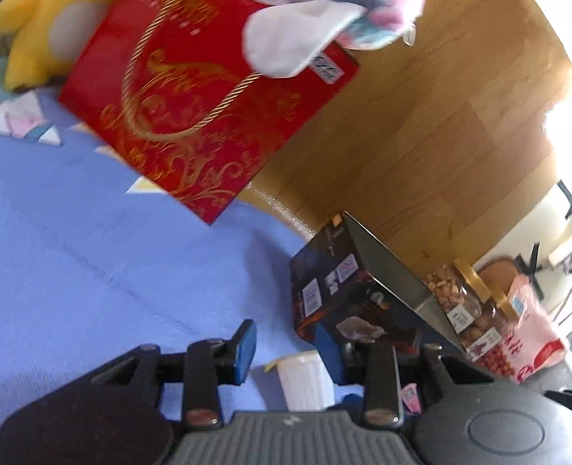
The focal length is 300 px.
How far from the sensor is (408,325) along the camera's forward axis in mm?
246

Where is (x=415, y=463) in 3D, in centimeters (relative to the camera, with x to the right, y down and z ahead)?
(2.5, 4.4, 4.1)

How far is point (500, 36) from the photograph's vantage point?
0.266 metres

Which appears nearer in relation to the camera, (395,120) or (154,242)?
(154,242)

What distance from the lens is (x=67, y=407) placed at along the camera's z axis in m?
0.049

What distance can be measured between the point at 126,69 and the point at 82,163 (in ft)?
0.283

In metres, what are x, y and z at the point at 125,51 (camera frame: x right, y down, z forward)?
(-0.132, -0.152, 0.191)

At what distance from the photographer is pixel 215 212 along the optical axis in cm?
27.1

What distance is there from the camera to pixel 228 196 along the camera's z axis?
0.265 metres

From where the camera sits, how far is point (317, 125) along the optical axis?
14.13 inches

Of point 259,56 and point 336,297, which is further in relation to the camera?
point 336,297

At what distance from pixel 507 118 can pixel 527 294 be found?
13.57 inches

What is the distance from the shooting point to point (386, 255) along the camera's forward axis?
0.346 m

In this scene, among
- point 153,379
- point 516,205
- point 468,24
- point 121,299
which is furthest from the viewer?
point 516,205

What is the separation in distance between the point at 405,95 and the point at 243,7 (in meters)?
0.235

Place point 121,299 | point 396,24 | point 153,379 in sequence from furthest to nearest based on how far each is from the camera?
point 396,24 → point 121,299 → point 153,379

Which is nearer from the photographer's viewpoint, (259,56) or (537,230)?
(259,56)

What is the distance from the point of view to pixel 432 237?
44.3cm

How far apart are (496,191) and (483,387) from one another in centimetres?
44.7

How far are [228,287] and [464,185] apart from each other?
36.8 centimetres

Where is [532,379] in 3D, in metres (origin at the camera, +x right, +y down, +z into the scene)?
(0.658, 0.375, 0.528)

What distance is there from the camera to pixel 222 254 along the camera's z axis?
0.820 ft

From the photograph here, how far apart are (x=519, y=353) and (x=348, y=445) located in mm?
619
